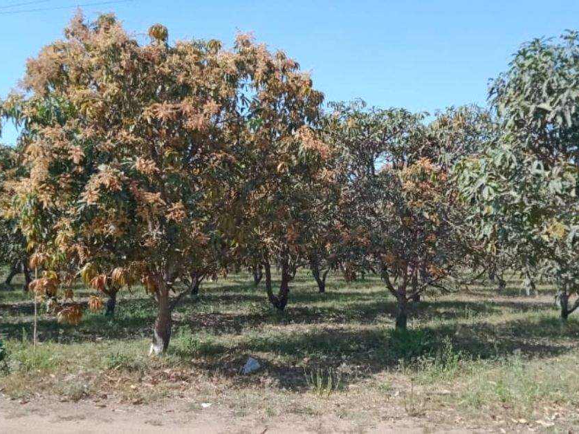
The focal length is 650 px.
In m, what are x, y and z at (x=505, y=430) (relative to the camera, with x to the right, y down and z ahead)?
(2.20, 2.18, 6.55)

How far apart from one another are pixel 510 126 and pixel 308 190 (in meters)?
4.74

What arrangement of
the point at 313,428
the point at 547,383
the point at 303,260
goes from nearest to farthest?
the point at 313,428, the point at 547,383, the point at 303,260

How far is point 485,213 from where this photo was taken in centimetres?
747

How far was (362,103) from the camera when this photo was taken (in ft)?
43.5

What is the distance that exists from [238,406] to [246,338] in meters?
5.45

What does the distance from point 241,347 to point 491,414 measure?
18.5ft

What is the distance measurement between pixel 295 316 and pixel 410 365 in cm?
727

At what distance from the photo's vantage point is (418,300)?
2249cm

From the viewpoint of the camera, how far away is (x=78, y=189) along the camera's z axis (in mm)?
8220

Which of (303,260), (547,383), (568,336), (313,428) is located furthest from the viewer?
(303,260)

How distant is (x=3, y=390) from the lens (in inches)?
325

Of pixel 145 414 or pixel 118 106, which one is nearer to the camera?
pixel 145 414

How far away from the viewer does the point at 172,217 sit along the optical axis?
814 cm

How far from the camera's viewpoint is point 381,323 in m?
16.0

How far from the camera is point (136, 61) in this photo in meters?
8.81

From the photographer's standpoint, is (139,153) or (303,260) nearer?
(139,153)

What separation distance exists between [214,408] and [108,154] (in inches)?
137

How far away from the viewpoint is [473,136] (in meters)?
12.6

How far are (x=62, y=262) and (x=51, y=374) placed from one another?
1.94 meters

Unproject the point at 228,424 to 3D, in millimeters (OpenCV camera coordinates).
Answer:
(-642, 2194, 6837)

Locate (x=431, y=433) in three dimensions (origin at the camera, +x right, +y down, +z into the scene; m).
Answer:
(1.43, 2.19, 6.49)
